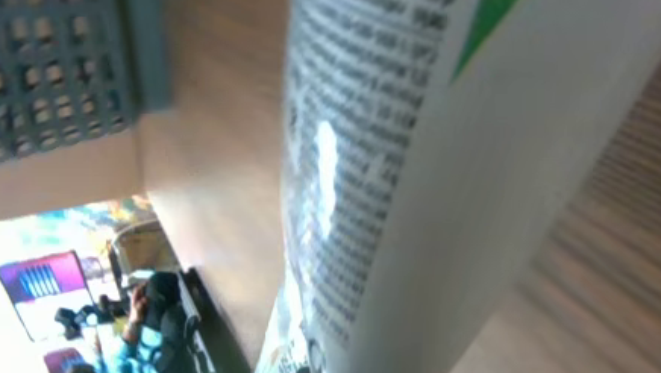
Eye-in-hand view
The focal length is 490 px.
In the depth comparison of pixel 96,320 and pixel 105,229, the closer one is pixel 96,320.
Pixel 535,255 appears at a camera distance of 133 mm.
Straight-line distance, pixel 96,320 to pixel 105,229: 618 mm.
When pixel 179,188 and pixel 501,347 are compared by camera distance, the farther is pixel 179,188.
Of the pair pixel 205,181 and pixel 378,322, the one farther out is pixel 205,181.
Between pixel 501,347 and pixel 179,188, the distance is 505 mm.
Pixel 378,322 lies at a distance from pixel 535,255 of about 80 mm.
